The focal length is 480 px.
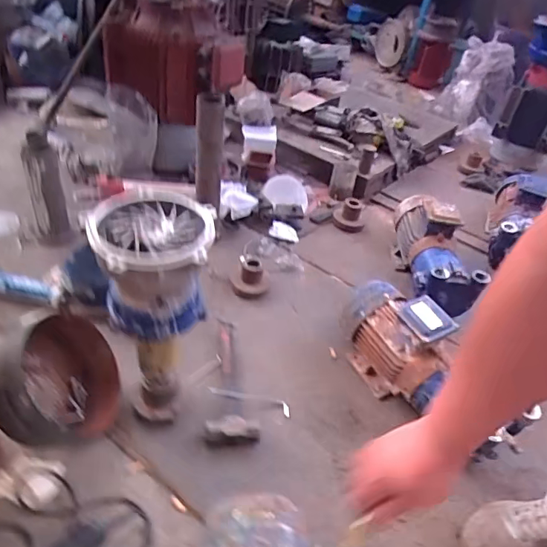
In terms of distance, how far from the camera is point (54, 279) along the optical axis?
1405mm

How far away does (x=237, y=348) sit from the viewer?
1.245 m

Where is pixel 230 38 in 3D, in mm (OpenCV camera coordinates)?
(-166, -896, 1844)

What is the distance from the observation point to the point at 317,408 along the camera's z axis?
1148mm

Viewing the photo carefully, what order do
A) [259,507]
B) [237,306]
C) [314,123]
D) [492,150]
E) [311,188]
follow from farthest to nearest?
[492,150], [314,123], [311,188], [237,306], [259,507]

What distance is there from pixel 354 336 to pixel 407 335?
15.7 centimetres

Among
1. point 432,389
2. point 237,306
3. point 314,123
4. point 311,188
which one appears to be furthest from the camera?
point 314,123

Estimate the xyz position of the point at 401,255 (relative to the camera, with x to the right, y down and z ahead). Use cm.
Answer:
(44.3, -6.3, 167.5)

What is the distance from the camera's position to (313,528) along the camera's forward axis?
93.9 cm

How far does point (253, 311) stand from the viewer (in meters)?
1.398

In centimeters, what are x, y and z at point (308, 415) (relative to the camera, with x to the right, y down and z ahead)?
(8.1, 33.0, 112.9)

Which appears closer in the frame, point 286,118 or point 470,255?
point 470,255

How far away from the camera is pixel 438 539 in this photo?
0.934 meters

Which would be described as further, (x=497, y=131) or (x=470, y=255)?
(x=497, y=131)

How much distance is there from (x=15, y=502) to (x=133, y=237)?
0.578 meters

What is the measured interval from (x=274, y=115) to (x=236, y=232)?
45.16 inches

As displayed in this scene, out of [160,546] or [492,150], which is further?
[492,150]

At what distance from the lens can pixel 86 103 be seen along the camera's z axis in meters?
2.640

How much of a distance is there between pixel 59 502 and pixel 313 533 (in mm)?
495

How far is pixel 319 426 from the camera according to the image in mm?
1107

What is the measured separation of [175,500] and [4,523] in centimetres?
30.8

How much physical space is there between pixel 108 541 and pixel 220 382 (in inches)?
15.59

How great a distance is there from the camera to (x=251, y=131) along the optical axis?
241.3cm
